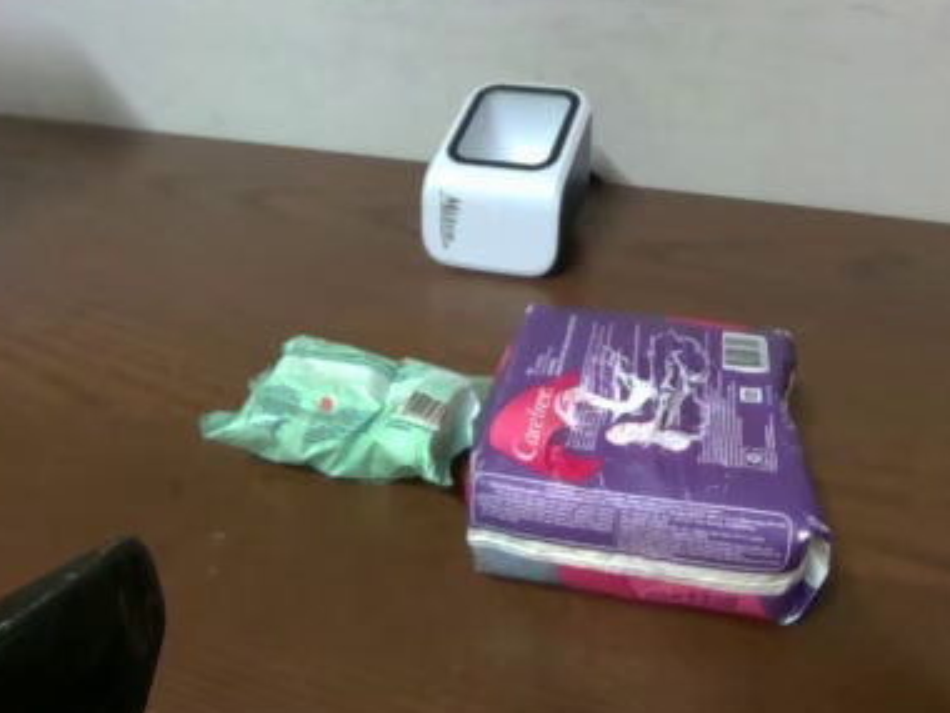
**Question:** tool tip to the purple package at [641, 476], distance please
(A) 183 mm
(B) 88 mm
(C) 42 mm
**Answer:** A

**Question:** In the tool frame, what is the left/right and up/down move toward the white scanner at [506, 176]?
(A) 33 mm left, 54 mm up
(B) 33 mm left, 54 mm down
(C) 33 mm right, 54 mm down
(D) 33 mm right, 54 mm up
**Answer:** B

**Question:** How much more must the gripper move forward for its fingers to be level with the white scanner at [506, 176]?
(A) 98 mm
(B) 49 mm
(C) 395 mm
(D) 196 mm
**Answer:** C

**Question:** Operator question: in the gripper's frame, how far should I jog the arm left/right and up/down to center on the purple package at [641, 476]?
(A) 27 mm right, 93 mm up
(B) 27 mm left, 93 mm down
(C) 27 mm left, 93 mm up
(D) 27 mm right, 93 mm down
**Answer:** D

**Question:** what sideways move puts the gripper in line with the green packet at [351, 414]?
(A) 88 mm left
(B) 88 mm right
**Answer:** A

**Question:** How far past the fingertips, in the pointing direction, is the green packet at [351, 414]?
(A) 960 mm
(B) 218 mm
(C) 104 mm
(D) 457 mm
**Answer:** B

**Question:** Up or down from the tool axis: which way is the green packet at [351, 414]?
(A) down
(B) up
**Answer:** A

